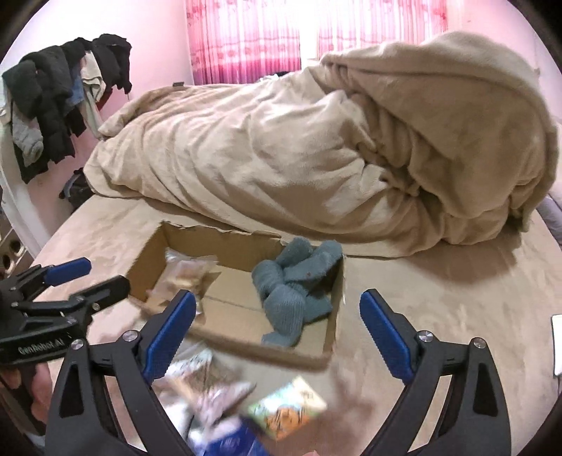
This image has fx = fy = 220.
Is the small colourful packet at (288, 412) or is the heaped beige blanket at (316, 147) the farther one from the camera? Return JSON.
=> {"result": "heaped beige blanket"}
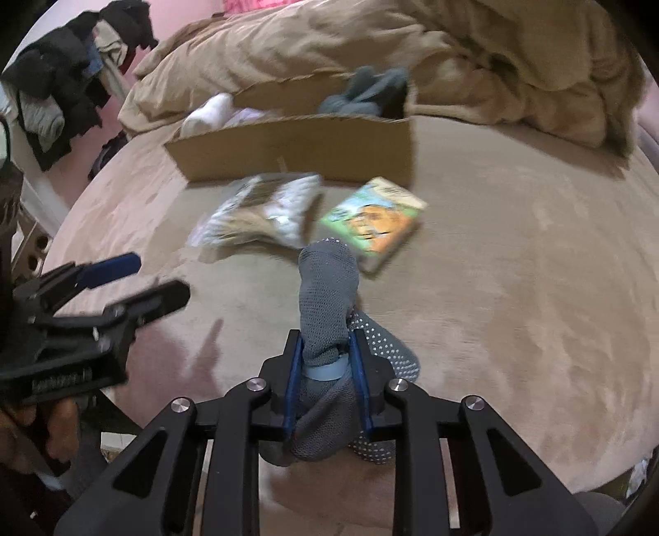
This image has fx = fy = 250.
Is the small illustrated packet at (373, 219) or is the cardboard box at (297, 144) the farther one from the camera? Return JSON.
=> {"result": "cardboard box"}
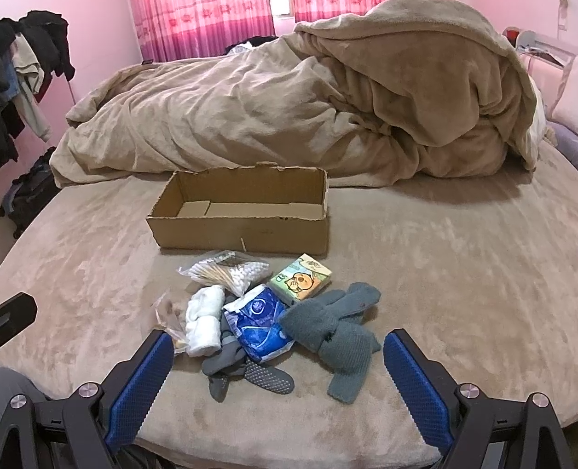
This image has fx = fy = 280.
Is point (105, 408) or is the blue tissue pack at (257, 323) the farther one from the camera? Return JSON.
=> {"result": "blue tissue pack at (257, 323)"}
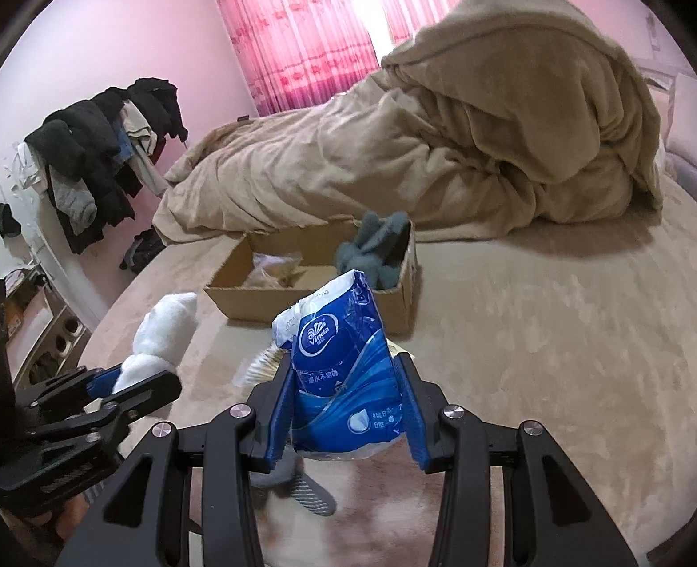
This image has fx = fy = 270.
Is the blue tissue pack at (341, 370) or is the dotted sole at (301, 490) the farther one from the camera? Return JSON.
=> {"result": "dotted sole"}
